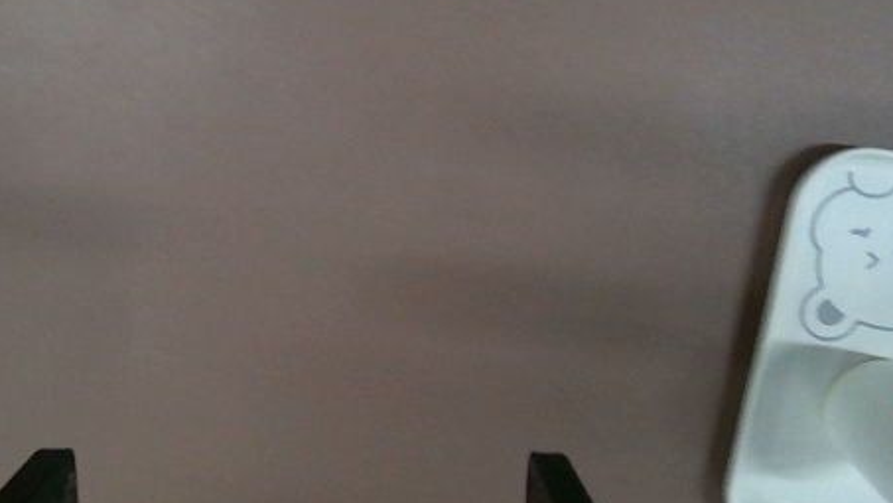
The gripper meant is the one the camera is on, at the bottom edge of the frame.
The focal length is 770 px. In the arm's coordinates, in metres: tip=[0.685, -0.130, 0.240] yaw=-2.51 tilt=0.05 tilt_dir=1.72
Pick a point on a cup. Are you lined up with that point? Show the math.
Cup: pixel (880, 419)
Going straight down, the gripper lands at: (340, 261)
Gap right in the image: about 0.260 m
Gap up in the image: about -0.071 m
Image right, in the arm's axes = (cos(yaw), sin(yaw)) = (cos(-2.51), sin(-2.51)) = (-0.807, -0.590)
Image up, in the arm's axes = (-sin(yaw), cos(yaw)) = (0.590, -0.807)
Move = gap right * image right + gap up * image up = 0.260 * (-0.807, -0.590) + (-0.071) * (0.590, -0.807) = (-0.252, -0.096) m
Goal = tip + move = (0.685, -0.130) + (-0.252, -0.096) = (0.433, -0.226) m
Length of the move = sqrt((-0.252)^2 + (-0.096)^2) = 0.270 m
Lined up (within 0.02 m)? 0.270 >= 0.02, so no
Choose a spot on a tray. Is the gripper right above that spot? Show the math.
Tray: pixel (773, 456)
Going straight down, the gripper lands at: (340, 261)
Gap right in the image: about 0.236 m
Gap up in the image: about -0.113 m
Image right, in the arm's axes = (cos(yaw), sin(yaw)) = (cos(-2.51), sin(-2.51)) = (-0.807, -0.590)
Image up, in the arm's axes = (-sin(yaw), cos(yaw)) = (0.590, -0.807)
Move = gap right * image right + gap up * image up = 0.236 * (-0.807, -0.590) + (-0.113) * (0.590, -0.807) = (-0.257, -0.048) m
Goal = tip + move = (0.685, -0.130) + (-0.257, -0.048) = (0.428, -0.178) m
Length of the move = sqrt((-0.257)^2 + (-0.048)^2) = 0.261 m
Lined up (within 0.02 m)? 0.261 >= 0.02, so no
